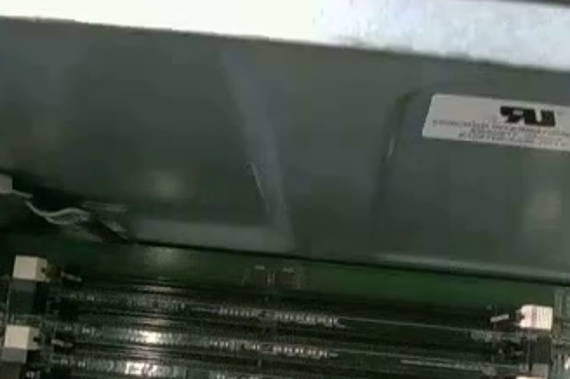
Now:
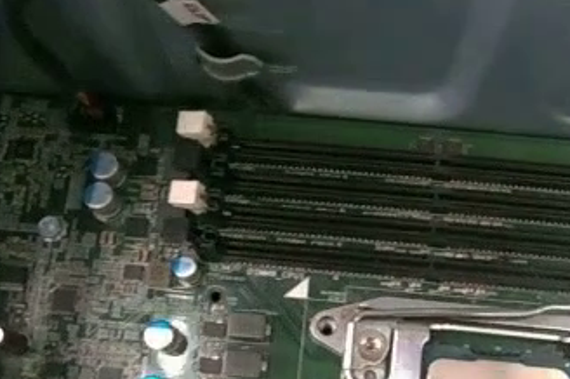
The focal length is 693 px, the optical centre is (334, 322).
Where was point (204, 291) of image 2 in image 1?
out of view
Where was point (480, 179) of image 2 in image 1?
[308, 311]
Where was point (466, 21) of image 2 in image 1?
[259, 202]
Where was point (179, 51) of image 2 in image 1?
[11, 203]
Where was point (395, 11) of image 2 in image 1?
[192, 191]
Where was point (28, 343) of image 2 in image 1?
out of view
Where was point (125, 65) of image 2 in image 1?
out of view
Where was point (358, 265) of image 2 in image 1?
out of view
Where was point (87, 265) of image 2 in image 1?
out of view
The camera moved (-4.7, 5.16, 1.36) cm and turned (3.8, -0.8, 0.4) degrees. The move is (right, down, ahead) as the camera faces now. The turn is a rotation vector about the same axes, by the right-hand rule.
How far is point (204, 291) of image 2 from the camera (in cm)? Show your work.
Same point in image 1: out of view, so can't triangulate
Estimated depth ≈ 19.5 cm
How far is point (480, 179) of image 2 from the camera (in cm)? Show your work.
Same point in image 1: (308, 311)
Lens distortion: small
With the camera's turn undone = (308, 311) rotated by (-3.8, 0.8, -0.4) degrees = (318, 357)
Shift in y = 357 - 179 = 178 px
Pixels from centre = 357 - 322 = 35 px
Depth = (focal length × move down - pixels from centre × move ahead) / shift = (693 × 5.16 - 35 × 1.36) / 178 = (3575.88 - 47.6) / 178 = 3528.28 / 178 = 19.8 cm
